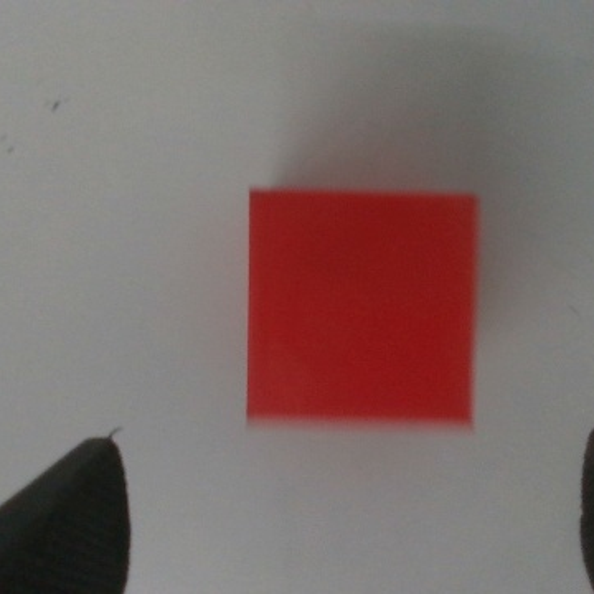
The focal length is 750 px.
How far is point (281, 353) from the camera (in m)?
0.16
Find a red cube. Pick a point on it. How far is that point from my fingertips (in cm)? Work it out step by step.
Where the fingertips would meet: pixel (360, 480), depth ≈ 11.9 cm
Red cube: pixel (363, 254), depth ≈ 15.9 cm
Ahead = object depth − fingertip depth = 15.9 − 11.9 = 4.0 cm
Right of the fingertips ≈ 0.2 cm
Down from the fingertips ≈ -3.8 cm
Distance = √(ahead² + right² + down²) = √(4.0² + 0.2² + (-3.8)²) = 5.5 cm
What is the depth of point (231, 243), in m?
0.21
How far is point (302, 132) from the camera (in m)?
0.21
